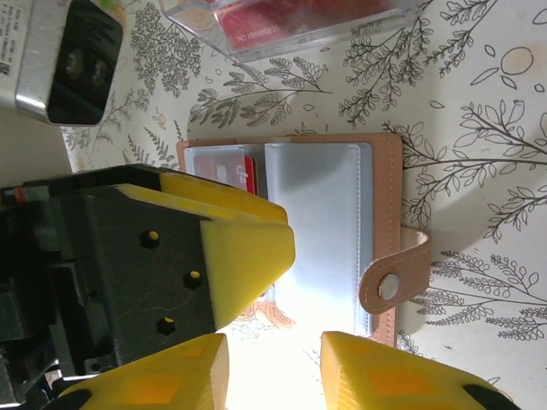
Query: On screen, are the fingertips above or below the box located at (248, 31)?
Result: In the photo, the fingertips are below the box located at (248, 31).
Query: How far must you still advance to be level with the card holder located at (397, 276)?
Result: 4 centimeters forward.
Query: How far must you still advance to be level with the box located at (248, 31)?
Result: 12 centimeters forward.
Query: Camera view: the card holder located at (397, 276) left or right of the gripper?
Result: Looks like right.
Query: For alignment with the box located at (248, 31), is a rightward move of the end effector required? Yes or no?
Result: No
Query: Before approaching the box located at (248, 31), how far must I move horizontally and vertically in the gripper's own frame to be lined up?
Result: Go 1 centimeter left and 8 centimeters up.
